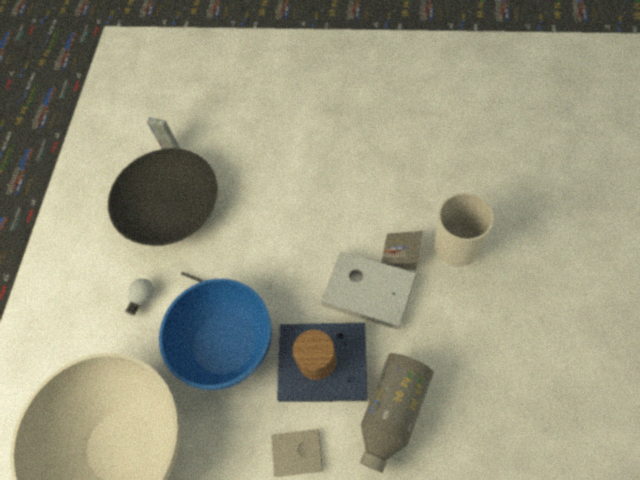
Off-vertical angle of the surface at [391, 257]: 62 deg
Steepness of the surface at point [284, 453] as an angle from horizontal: 0 deg
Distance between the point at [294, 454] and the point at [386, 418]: 133 millimetres
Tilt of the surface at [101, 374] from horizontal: 60 deg
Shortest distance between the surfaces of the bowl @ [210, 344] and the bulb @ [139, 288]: 60 millimetres
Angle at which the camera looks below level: 64 deg
